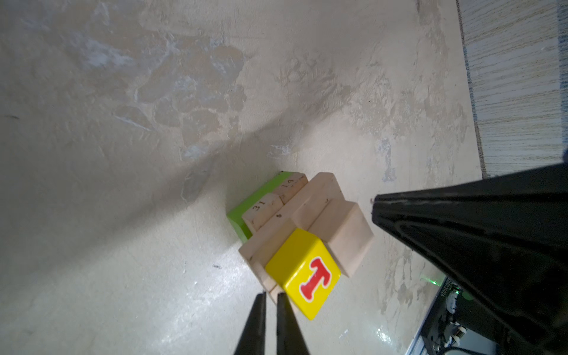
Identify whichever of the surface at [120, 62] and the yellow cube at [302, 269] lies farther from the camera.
The surface at [120, 62].

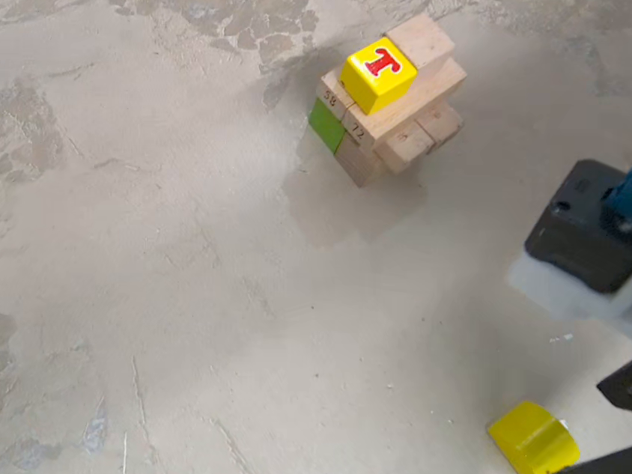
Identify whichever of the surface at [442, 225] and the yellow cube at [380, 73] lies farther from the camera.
The surface at [442, 225].

